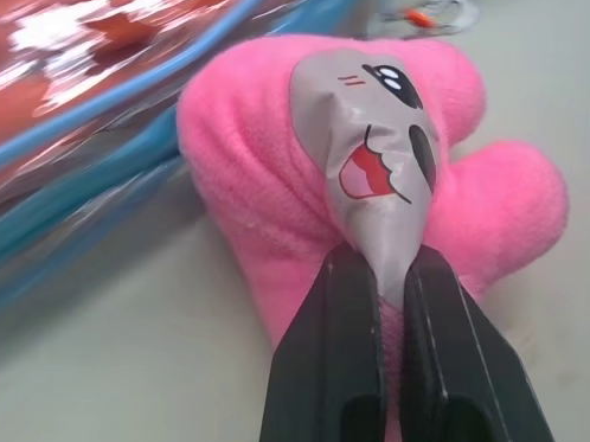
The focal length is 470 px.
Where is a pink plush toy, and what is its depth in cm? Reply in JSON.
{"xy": [316, 139], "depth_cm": 9.6}
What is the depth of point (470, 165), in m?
0.116
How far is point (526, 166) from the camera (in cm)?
11.5
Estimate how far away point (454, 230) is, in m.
0.101
